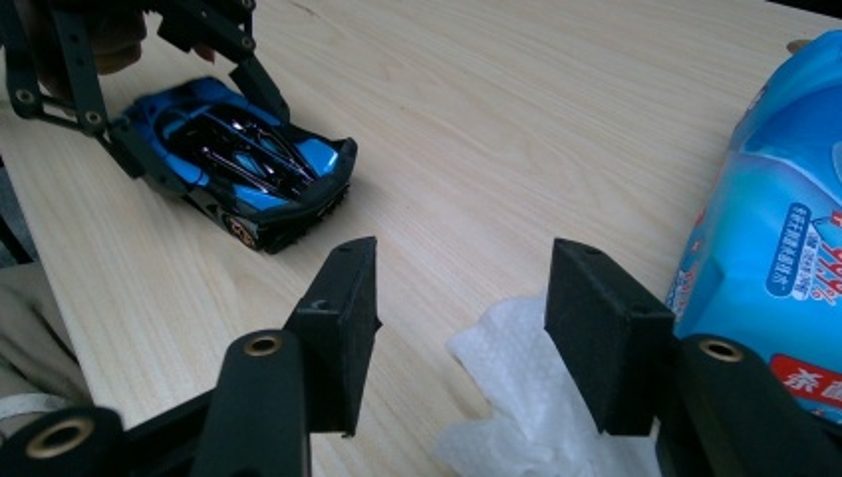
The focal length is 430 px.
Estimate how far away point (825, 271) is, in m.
0.12
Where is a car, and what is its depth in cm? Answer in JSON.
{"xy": [261, 171], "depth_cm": 21.3}
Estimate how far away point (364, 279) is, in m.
0.09
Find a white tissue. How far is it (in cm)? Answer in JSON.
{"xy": [537, 440], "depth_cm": 13.9}
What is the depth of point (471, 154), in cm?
26.1
